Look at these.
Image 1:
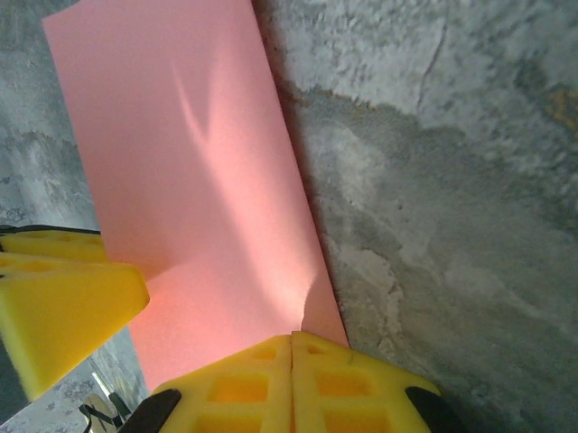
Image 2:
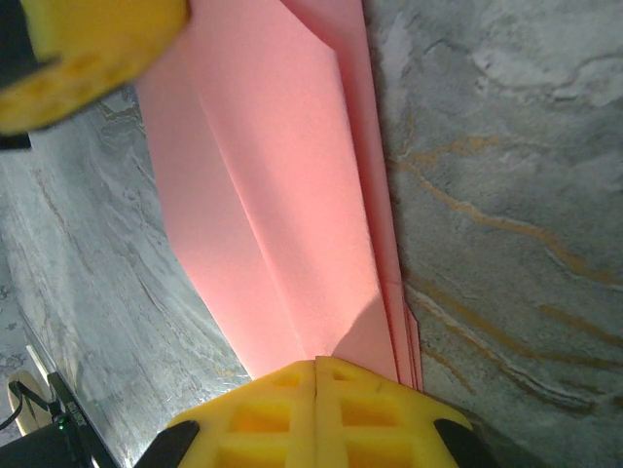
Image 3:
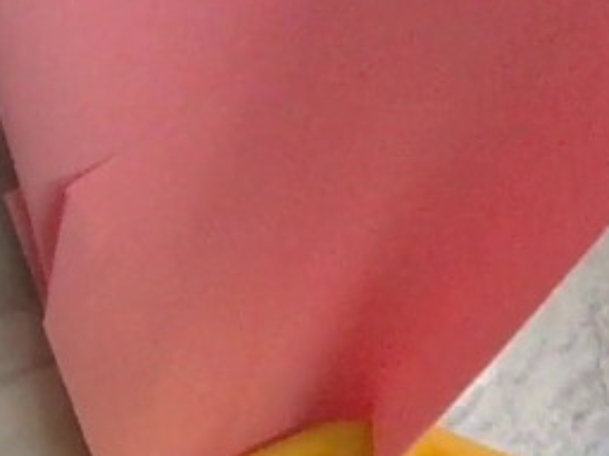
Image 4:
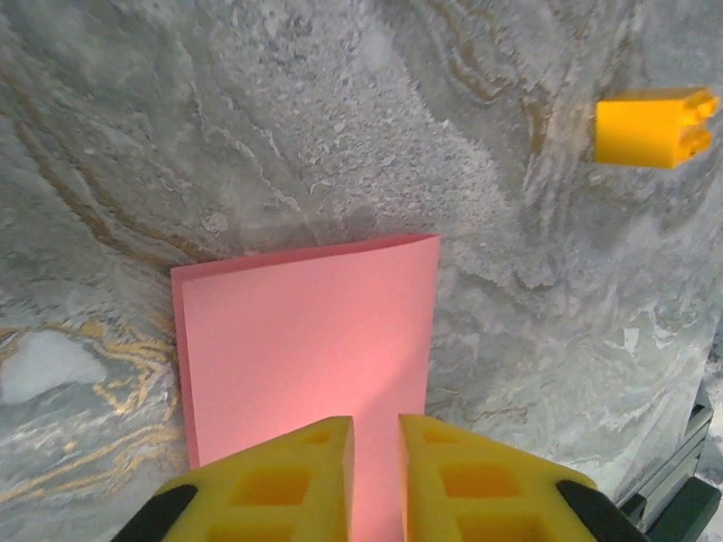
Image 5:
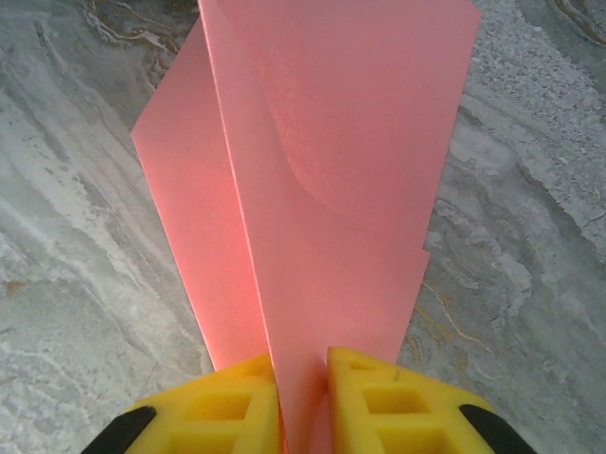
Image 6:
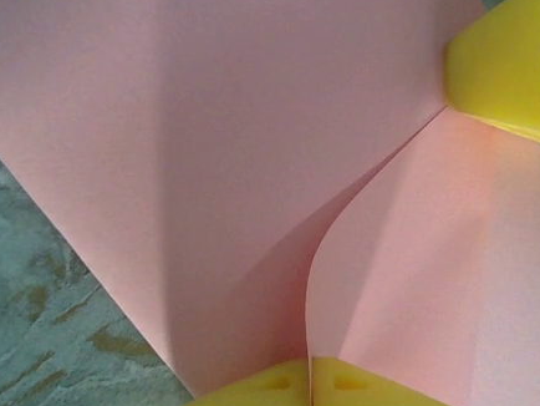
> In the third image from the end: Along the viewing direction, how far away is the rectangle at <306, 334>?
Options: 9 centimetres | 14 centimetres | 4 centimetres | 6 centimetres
14 centimetres
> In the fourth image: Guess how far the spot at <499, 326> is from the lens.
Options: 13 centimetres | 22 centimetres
22 centimetres
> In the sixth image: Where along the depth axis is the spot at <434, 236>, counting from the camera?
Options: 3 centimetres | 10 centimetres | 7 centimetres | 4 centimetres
10 centimetres
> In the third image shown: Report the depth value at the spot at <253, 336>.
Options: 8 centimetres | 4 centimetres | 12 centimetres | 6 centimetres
8 centimetres
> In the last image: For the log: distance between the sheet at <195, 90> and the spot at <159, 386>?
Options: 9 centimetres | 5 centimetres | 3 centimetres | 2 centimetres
5 centimetres
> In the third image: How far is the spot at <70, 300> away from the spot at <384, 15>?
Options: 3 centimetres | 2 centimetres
3 centimetres
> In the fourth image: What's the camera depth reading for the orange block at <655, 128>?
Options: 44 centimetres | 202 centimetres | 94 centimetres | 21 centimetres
21 centimetres
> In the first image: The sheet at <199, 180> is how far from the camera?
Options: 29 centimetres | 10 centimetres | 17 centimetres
10 centimetres
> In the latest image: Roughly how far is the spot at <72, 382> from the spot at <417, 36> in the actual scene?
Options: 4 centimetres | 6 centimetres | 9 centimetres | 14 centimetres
9 centimetres
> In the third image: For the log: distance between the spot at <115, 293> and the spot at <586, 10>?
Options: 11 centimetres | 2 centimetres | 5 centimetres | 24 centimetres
5 centimetres
